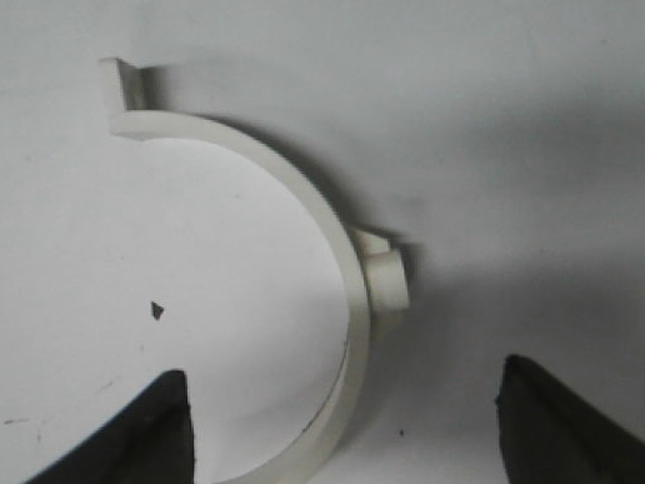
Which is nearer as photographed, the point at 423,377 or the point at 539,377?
the point at 539,377

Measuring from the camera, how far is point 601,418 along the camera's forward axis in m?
0.09

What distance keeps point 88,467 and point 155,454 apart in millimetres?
13

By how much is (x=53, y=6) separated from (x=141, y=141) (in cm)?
4.9

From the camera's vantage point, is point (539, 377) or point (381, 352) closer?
point (539, 377)

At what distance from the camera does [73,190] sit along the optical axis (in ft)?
0.64

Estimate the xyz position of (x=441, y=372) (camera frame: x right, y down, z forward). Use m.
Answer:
(0.038, 0.042, 0.196)

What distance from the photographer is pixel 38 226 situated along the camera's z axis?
0.647 ft

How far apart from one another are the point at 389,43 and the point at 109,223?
0.341 ft

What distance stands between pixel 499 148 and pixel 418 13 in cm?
4.9

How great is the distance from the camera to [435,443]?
7.76 inches

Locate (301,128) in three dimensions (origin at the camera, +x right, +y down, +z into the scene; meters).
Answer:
(-0.006, -0.035, 0.192)

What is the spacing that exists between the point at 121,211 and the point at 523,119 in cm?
12.9

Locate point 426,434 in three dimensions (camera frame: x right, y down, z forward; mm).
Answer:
(33, 62, 197)

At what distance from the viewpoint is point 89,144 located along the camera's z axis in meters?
0.20

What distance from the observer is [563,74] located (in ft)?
0.62

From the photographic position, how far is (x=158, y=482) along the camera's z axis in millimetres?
94

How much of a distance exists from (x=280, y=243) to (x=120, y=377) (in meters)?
0.07

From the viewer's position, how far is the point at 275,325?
196mm

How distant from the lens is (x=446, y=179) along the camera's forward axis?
0.19 meters
